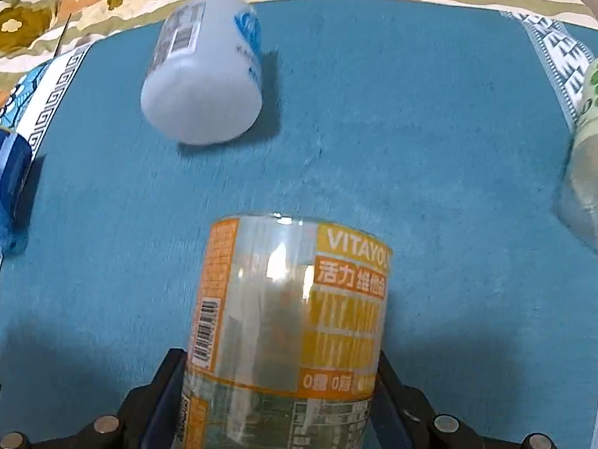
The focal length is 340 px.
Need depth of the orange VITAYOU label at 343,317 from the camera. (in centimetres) 8 centimetres
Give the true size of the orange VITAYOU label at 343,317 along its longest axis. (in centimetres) 4 centimetres
